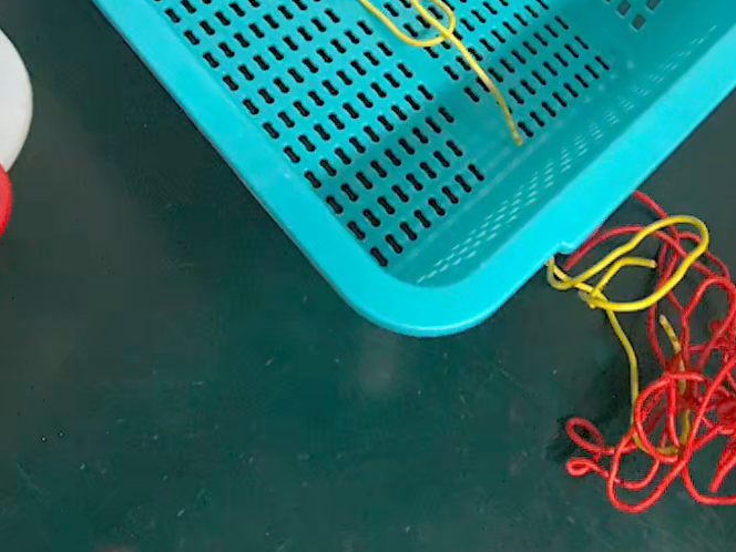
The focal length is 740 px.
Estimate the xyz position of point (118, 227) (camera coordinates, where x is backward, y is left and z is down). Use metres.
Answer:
(-0.326, 0.104, -0.021)

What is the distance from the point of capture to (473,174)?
355 millimetres

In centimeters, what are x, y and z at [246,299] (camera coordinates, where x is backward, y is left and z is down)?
(-32.3, 5.0, 0.7)

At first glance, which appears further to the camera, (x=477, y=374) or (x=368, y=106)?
(x=368, y=106)

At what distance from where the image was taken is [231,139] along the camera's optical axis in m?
0.229

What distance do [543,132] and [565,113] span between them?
0.017 meters

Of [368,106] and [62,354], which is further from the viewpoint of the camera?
[368,106]

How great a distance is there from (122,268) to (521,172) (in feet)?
0.594

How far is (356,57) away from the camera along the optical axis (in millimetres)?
362

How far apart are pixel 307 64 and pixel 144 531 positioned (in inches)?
7.93

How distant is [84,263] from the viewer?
1.050 feet

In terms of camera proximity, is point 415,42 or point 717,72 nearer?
point 717,72

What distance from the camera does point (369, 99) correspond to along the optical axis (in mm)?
357

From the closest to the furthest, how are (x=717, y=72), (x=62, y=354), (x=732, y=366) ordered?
(x=717, y=72) → (x=62, y=354) → (x=732, y=366)

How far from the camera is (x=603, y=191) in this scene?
9.40 inches

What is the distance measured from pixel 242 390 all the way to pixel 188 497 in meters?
0.040

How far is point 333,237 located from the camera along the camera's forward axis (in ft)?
0.730

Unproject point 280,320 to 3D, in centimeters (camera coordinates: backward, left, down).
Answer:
(-32.1, 3.5, 1.5)

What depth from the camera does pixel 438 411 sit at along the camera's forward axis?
0.316 metres

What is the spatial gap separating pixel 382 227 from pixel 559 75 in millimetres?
126

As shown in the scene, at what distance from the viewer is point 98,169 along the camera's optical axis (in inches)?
13.10

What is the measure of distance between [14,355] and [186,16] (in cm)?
16.2

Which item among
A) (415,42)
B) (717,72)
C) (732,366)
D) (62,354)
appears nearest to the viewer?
(717,72)
